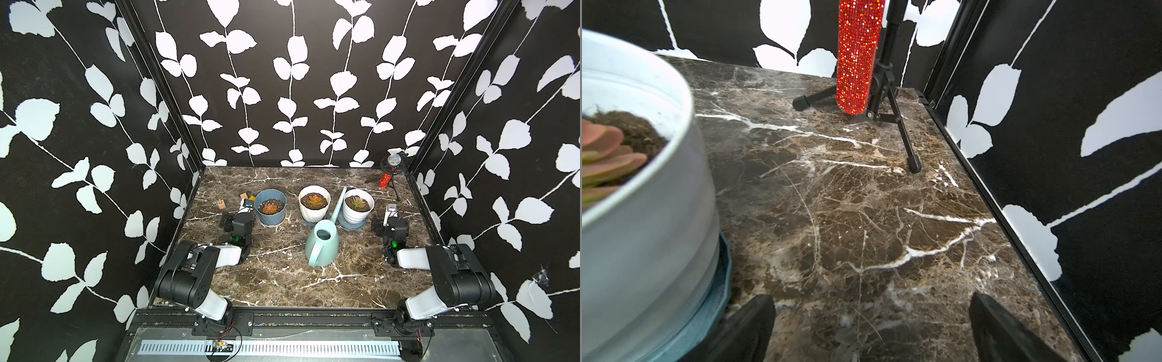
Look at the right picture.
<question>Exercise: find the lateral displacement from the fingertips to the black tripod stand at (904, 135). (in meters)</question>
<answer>Right by 0.044 m.</answer>
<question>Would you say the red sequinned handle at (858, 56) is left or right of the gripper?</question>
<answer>Left.</answer>
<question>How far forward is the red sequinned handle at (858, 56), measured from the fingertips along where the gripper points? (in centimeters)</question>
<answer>Approx. 15.9 cm.</answer>
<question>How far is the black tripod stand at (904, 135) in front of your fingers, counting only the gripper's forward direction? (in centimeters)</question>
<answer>Approx. 19.7 cm.</answer>
